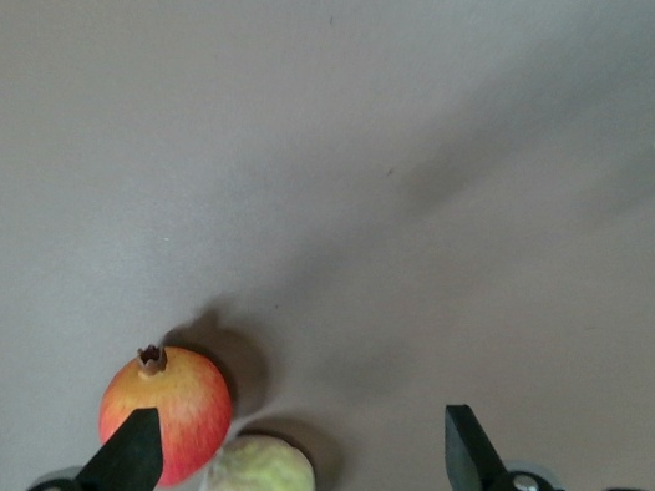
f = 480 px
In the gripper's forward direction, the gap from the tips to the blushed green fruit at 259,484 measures 11.2 cm.
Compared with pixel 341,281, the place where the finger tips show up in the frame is lower.
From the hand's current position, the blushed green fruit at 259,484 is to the left.
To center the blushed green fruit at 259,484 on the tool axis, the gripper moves 3.3 cm left and 10.0 cm down.
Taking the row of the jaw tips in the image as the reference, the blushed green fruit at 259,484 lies below it.
